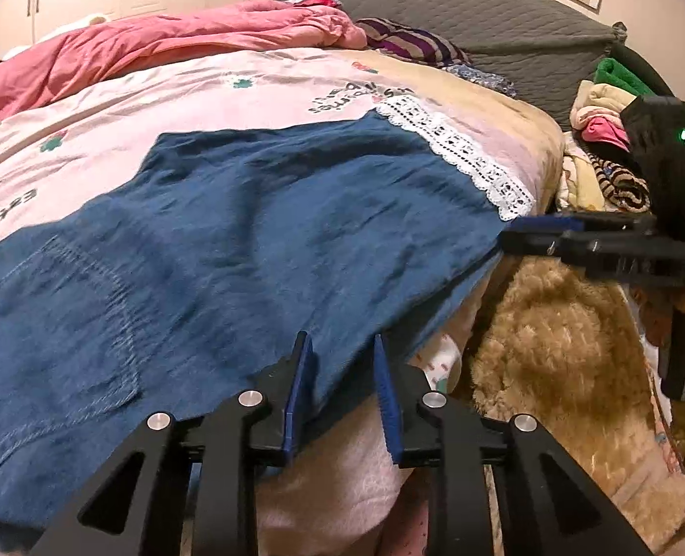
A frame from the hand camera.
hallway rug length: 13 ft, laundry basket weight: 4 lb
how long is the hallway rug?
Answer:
13 ft
Depth check: which is nearer the camera, the point at [263, 158] or the bed @ [251, 98]?
Answer:
The point at [263, 158]
Tell me how far into the scene the point at [125, 167] sits, measured from the camera.
Answer:
About 8.3 inches
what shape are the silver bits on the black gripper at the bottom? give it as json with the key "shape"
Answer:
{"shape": "round"}
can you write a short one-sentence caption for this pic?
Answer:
robot grippers reach toward a blue garment with white lace trim laid out on a messy bed.
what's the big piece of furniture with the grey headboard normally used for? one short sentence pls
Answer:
it's used for sleeping or resting on.
